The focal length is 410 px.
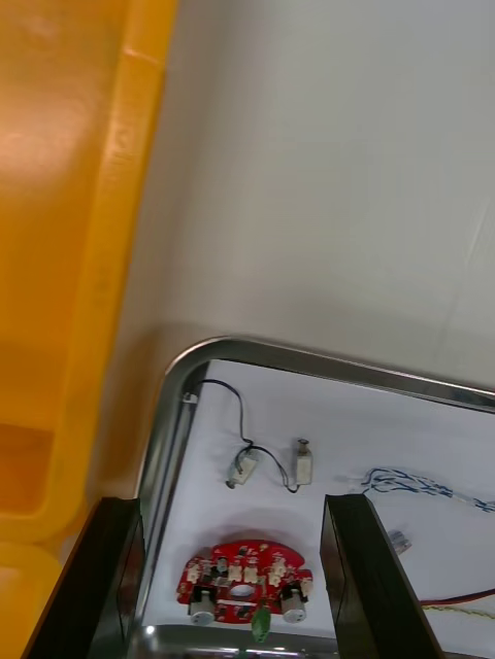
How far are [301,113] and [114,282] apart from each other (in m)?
0.14

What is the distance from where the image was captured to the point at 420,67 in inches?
8.77

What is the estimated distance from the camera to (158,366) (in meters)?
0.24

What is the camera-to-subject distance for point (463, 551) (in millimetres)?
308

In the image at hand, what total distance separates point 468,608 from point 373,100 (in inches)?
15.15

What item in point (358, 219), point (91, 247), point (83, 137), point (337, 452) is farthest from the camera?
point (337, 452)

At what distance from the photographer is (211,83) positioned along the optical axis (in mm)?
213

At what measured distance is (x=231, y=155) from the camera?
22.2 centimetres

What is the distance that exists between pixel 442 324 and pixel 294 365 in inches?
4.41

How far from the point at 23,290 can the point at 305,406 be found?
182 mm

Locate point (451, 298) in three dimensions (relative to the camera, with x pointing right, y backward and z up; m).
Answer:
(0.136, -0.258, 0.014)

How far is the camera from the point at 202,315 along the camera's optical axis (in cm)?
24.1

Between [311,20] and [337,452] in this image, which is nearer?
[311,20]

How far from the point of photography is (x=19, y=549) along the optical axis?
0.19m

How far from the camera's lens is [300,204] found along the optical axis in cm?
23.2

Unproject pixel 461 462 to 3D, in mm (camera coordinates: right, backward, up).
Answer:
(160, -286, -102)

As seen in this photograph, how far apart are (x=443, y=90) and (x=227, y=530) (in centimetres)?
30.7

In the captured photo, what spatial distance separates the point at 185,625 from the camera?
11.55 inches

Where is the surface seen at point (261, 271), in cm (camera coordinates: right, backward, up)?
(1.4, -23.9, 2.8)

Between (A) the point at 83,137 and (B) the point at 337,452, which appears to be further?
(B) the point at 337,452

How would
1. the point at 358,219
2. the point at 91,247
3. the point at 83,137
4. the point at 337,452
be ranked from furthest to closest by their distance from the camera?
the point at 337,452 → the point at 358,219 → the point at 83,137 → the point at 91,247

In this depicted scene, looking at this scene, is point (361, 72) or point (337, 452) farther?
point (337, 452)

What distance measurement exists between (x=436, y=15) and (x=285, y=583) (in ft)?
1.19
